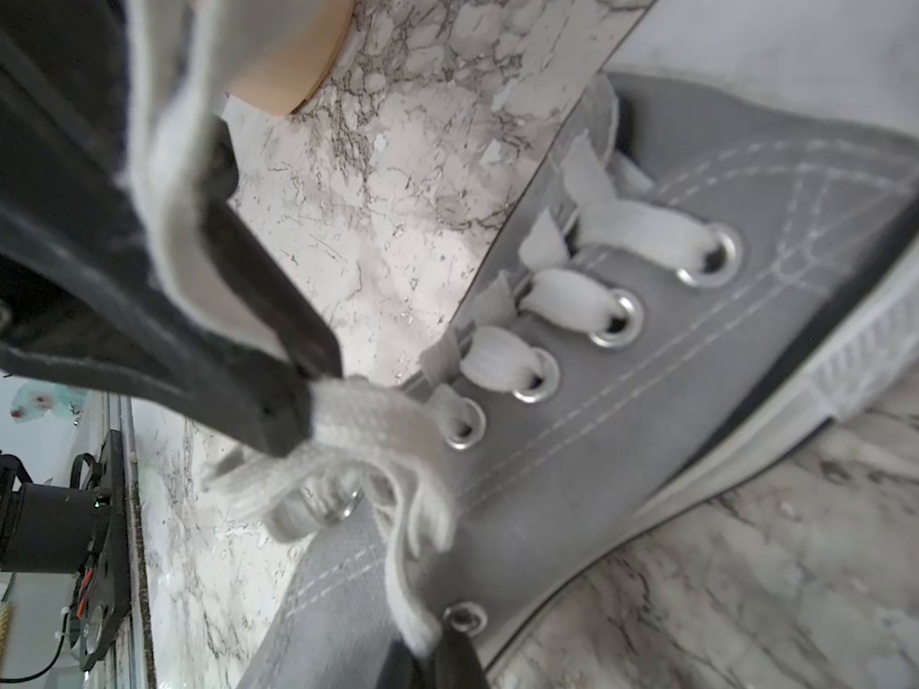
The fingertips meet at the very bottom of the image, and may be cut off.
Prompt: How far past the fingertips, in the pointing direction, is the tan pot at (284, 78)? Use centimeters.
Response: About 30.9 centimeters

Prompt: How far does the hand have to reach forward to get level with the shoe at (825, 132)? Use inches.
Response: About 0.6 inches

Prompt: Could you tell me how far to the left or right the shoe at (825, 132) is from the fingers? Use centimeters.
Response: Right: 5.8 centimeters

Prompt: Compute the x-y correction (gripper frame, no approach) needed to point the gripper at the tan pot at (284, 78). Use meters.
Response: Left: 0.089 meters / up: 0.117 meters

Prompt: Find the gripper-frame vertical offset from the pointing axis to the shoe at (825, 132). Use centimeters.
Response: Up: 8.8 centimeters

